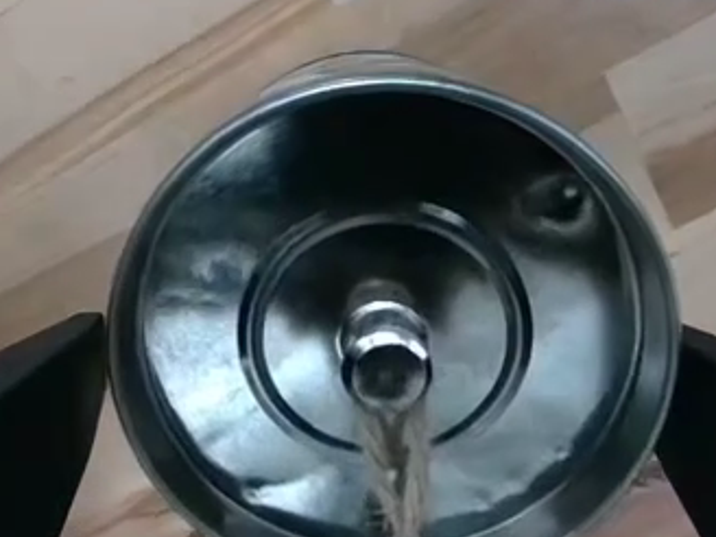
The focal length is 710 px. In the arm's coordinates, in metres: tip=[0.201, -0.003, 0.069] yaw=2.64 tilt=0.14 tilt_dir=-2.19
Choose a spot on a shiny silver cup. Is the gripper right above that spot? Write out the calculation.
Shiny silver cup: pixel (394, 345)
Where the gripper would land: (365, 356)
Error right in the picture ≈ 0.000 m
Error up in the picture ≈ 0.012 m
Picture right, in the arm's axes = (cos(yaw), sin(yaw)) = (cos(2.64), sin(2.64)) = (-0.877, 0.481)
Picture up, in the arm's axes = (-sin(yaw), cos(yaw)) = (-0.481, -0.877)
Move = error right * picture right + error up * picture up = 0.000 * (-0.877, 0.481) + 0.012 * (-0.481, -0.877) = (-0.006, -0.011) m
New position = tip + move = (0.201, -0.003) + (-0.006, -0.011) = (0.195, -0.014) m
Length of the move = sqrt((-0.006)^2 + (-0.011)^2) = 0.013 m
Lined up (within 0.02 m)? 0.013 < 0.02, so yes
